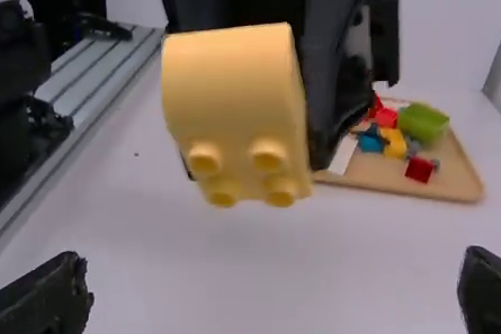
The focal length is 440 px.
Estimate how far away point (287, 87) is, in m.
0.101
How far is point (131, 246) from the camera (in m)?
0.447
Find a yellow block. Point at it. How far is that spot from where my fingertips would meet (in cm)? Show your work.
Where the fingertips would meet: at (273, 274), depth ≈ 9.5 cm
Yellow block: at (232, 90), depth ≈ 10.3 cm
Forward = object depth - fingertip depth = 10.3 - 9.5 = 0.8 cm
Right of the fingertips ≈ -1.0 cm
Down from the fingertips ≈ -4.0 cm
Distance = sqrt(forward^2 + right^2 + down^2) = sqrt(0.8^2 + (-1.0)^2 + (-4.0)^2) = 4.2 cm
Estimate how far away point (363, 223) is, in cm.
51.9
